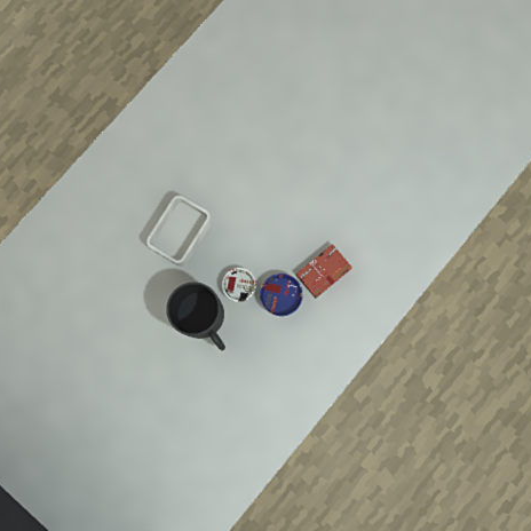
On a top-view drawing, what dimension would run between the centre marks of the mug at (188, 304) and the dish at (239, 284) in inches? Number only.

3

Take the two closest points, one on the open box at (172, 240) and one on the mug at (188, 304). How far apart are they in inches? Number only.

2

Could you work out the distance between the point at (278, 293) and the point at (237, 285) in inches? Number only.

3

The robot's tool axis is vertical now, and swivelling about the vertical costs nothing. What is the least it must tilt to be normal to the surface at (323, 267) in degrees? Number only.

0

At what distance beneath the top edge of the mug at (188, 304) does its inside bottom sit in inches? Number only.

4

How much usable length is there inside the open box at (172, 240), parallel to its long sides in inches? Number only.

4

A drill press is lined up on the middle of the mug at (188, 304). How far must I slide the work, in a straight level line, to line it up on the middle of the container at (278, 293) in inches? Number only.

5

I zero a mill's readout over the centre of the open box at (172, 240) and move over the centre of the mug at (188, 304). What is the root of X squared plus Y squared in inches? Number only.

5

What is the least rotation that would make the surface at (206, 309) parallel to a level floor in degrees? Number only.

0

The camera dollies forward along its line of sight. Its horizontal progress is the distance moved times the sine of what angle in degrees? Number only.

9

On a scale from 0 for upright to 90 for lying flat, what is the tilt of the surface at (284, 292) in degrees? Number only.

90

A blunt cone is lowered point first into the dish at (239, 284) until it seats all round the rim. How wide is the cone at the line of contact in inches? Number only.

2

